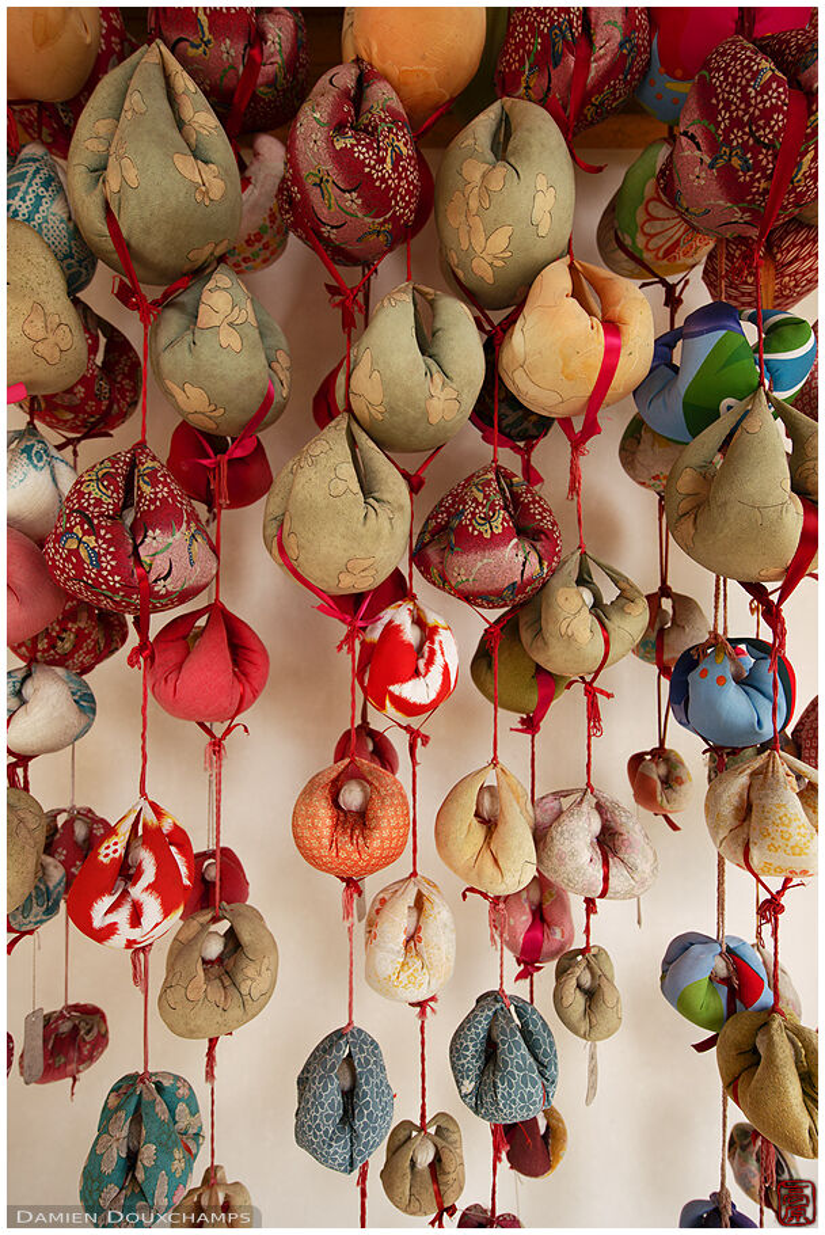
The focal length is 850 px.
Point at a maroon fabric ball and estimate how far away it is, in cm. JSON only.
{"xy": [352, 167], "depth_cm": 32.2}
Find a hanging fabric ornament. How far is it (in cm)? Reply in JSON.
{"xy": [155, 171], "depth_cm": 31.5}
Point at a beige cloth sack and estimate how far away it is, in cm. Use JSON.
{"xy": [744, 490], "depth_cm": 31.4}
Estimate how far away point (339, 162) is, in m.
0.322
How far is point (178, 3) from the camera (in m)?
0.339
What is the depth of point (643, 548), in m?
0.460
